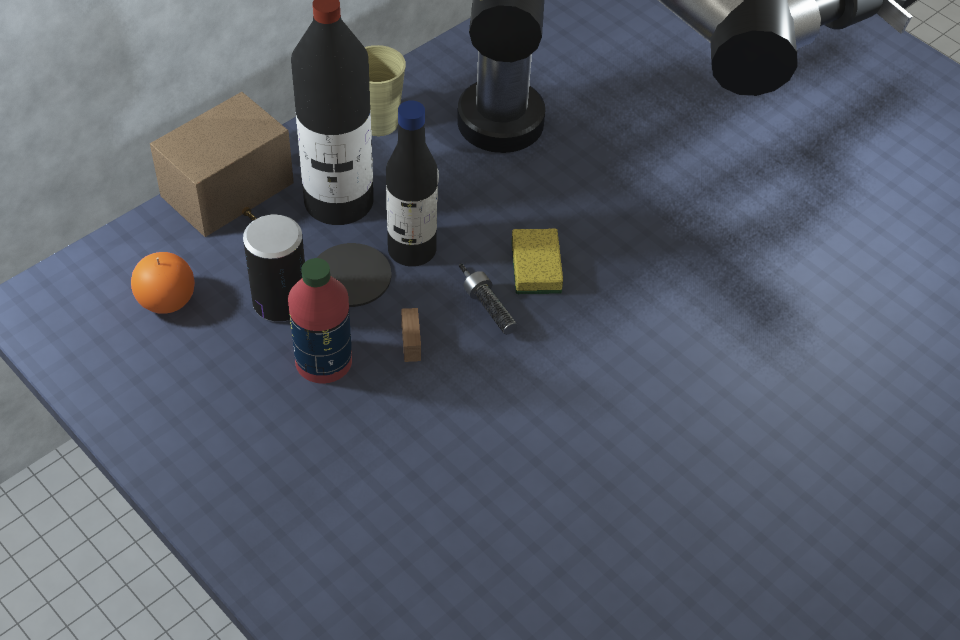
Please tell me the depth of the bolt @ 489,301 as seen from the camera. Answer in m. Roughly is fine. 1.7
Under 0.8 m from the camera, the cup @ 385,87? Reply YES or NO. NO
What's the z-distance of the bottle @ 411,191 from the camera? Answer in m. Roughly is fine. 1.6
